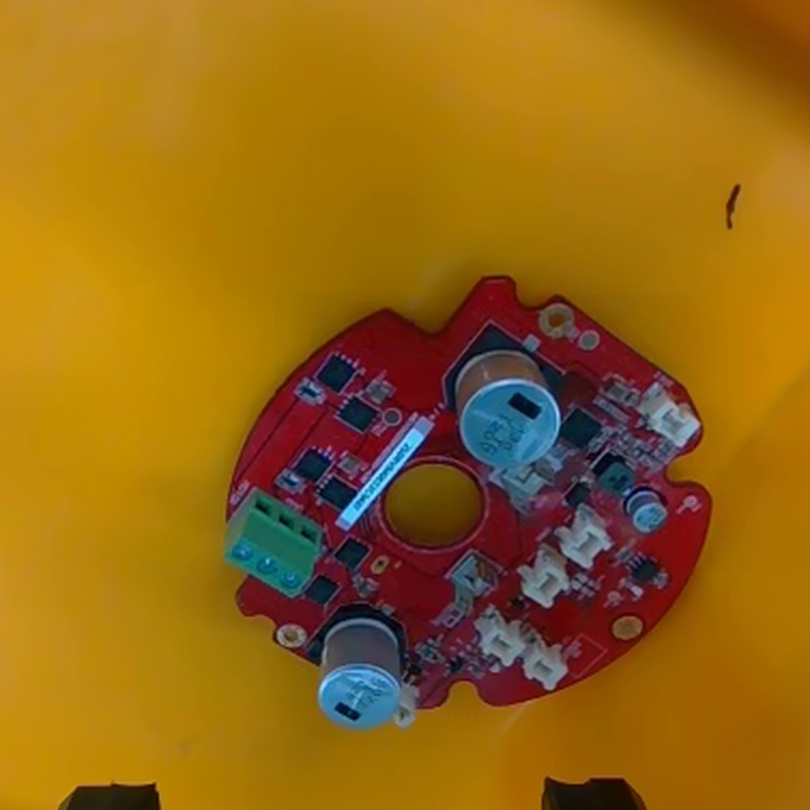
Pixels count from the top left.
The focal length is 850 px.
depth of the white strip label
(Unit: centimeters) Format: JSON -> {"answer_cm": 15.5}
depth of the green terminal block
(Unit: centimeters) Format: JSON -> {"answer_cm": 15.2}
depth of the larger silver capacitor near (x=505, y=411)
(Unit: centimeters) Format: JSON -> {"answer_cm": 13.6}
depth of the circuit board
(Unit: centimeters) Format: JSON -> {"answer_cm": 16.4}
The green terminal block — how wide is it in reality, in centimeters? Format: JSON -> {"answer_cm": 1.7}
